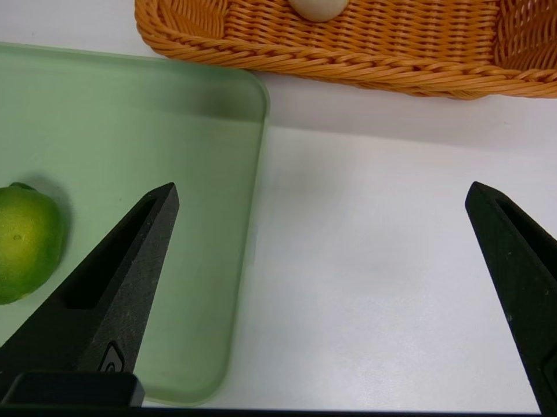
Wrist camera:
Point to the green lime, then give the depth in cm. x=9, y=242, 25 centimetres
How far from the camera would you say the point at x=224, y=87 is? Approx. 32 centimetres
i need the depth for the green tray at x=146, y=115 Approx. 33 centimetres
